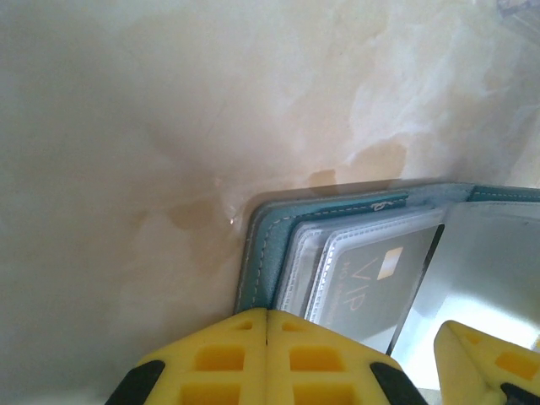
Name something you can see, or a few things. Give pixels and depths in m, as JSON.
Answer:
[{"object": "small gold chip", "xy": [390, 263], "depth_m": 0.108}]

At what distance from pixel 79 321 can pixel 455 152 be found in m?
0.128

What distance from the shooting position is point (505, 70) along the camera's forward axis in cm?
11.5

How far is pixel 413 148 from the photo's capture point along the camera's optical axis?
10.5cm

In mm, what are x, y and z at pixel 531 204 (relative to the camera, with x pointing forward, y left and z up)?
(134, -109, 0)

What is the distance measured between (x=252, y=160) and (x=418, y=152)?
0.210 feet

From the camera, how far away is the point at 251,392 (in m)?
0.055

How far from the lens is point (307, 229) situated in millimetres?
82

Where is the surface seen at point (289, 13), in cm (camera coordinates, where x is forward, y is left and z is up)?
(6.2, -0.5, 3.6)

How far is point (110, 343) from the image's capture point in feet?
0.238

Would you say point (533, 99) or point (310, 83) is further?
point (533, 99)

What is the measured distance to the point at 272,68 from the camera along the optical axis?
65 mm

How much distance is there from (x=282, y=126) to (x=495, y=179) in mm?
134

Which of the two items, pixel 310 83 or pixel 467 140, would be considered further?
pixel 467 140

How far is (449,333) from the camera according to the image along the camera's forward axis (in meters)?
0.121

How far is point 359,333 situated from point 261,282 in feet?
0.178

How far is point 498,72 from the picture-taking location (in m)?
0.113

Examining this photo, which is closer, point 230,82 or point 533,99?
point 230,82
